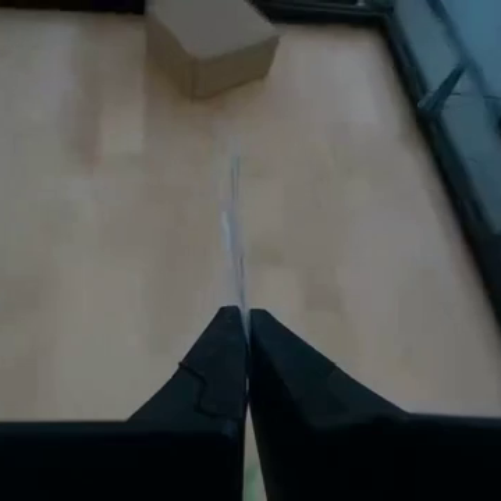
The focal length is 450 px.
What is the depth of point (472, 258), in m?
0.42
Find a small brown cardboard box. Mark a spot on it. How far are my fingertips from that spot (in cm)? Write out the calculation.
Where the fingertips would meet: pixel (242, 329), depth ≈ 10.9 cm
Small brown cardboard box: pixel (213, 39), depth ≈ 45.7 cm
Ahead = object depth - fingertip depth = 45.7 - 10.9 = 34.8 cm
Right of the fingertips ≈ 0.4 cm
Down from the fingertips ≈ -23.5 cm
Distance = sqrt(ahead^2 + right^2 + down^2) = sqrt(34.8^2 + 0.4^2 + (-23.5)^2) = 42.0 cm
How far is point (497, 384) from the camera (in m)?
0.36
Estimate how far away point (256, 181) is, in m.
0.44
